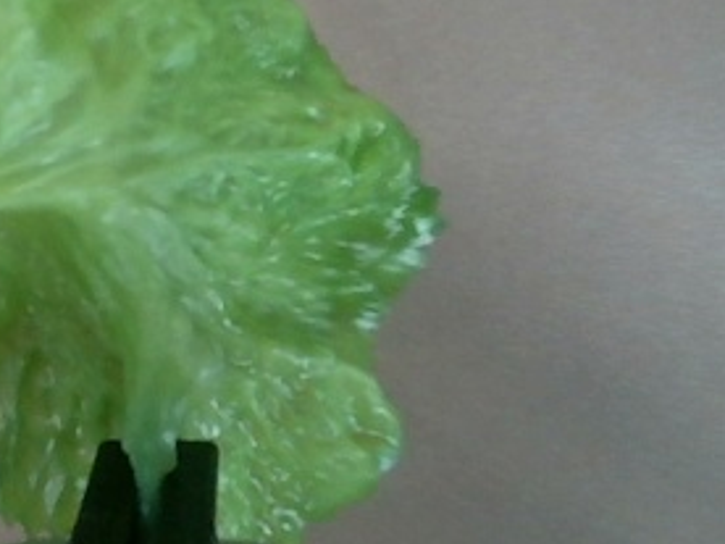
> how far away is point (x=642, y=277) from the camera in this shot
Report lengths in centimetres.
The picture puts point (x=642, y=277) at a depth of 21.3 cm.
> Report the depth difference of point (x=660, y=27) with respect to point (x=172, y=474). Report lengths in centimetres.
Relative to the camera, point (x=660, y=27) is deeper than point (x=172, y=474) by 4.8 cm.
> Order point (x=116, y=361) and point (x=416, y=335) by distance to the camera: which is closest?
Comparing point (x=116, y=361) and point (x=416, y=335), the smaller distance from the camera belongs to point (x=116, y=361).
> How far is point (x=48, y=298) from me, looking through this camera (centimetres)?
From the look of it, point (x=48, y=298) is 14.6 cm from the camera.
> From where this photo was taken, how far away is point (x=82, y=27) (centimetres)?
The distance from the camera to point (x=82, y=27) is 13.7 cm.
